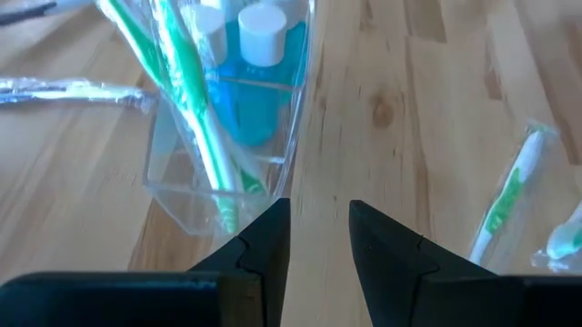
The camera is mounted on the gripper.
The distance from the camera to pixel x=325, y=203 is 19.8cm.
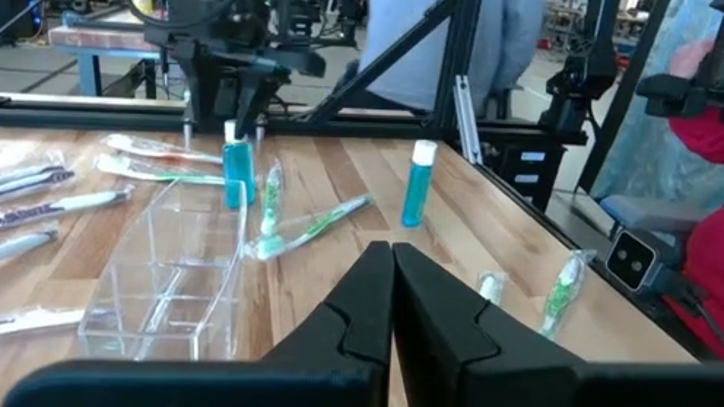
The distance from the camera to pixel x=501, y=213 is 63.1cm.
